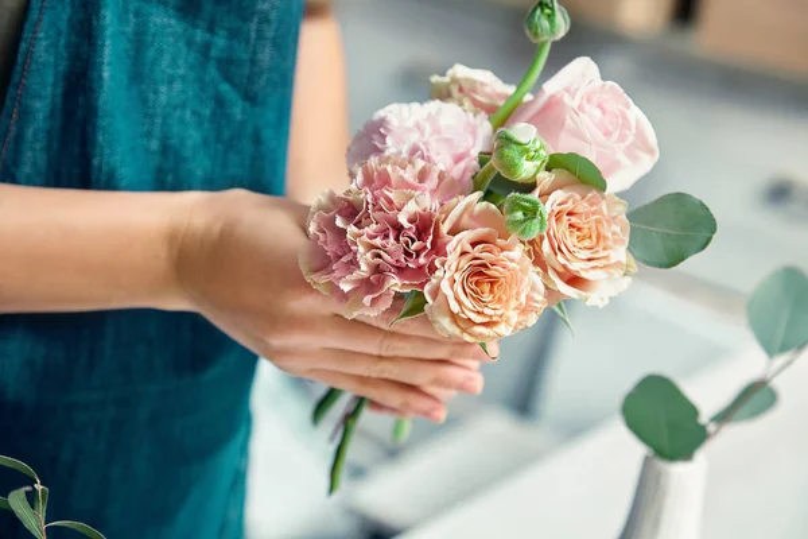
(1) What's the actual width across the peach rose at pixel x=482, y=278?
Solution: 6.2 cm
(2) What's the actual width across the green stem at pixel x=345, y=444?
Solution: 0.5 cm
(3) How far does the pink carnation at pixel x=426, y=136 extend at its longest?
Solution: 6.1 cm
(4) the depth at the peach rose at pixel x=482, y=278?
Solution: 59.7 cm
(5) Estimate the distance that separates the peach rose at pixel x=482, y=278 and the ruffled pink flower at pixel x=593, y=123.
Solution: 8.9 cm
